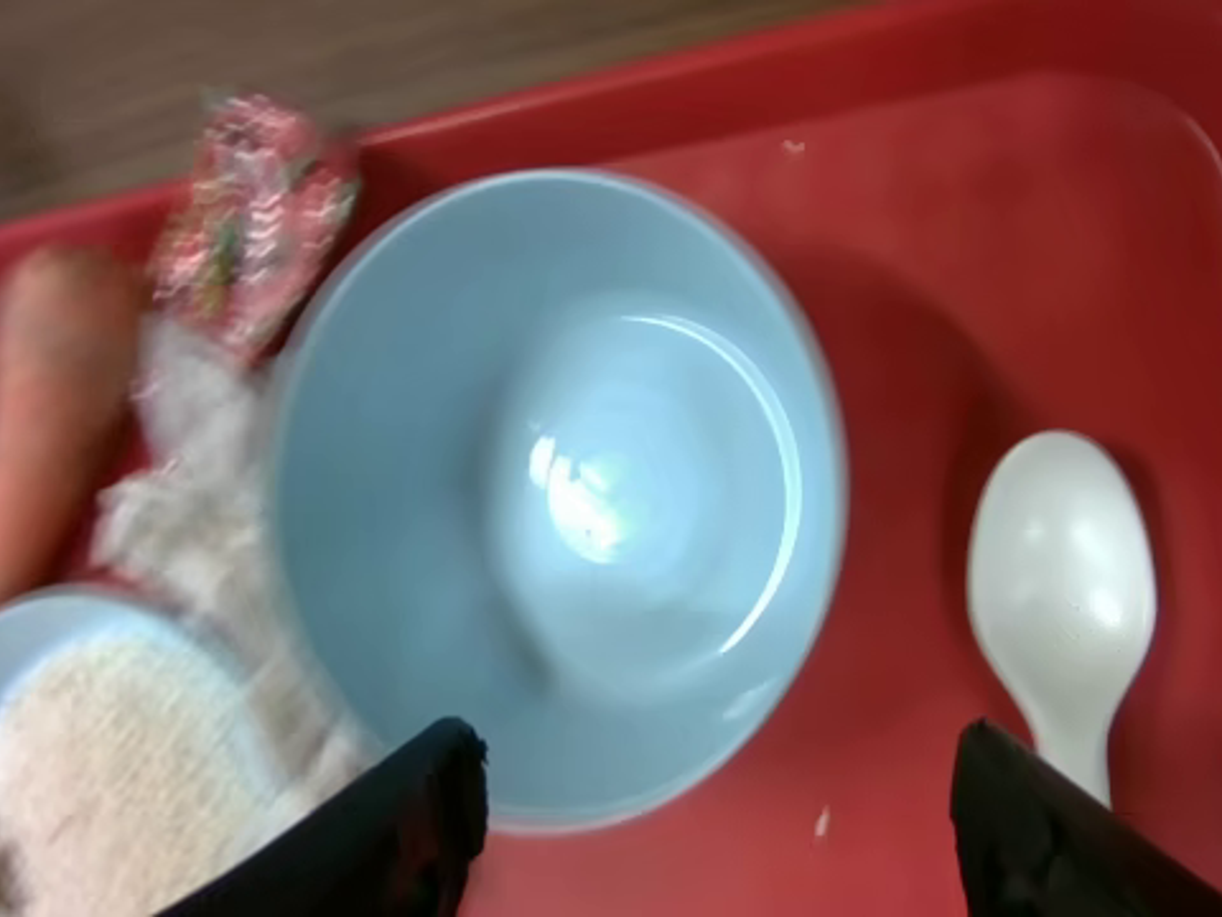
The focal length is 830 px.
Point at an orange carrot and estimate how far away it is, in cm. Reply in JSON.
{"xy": [70, 301], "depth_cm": 21.4}
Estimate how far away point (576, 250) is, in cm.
16.5
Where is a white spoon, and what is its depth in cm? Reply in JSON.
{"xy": [1060, 564], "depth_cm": 15.4}
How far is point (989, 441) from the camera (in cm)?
17.0
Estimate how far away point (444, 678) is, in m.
0.177
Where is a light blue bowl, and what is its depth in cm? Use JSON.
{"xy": [561, 462], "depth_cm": 19.7}
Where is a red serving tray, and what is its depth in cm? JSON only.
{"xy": [1032, 179], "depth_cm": 17.0}
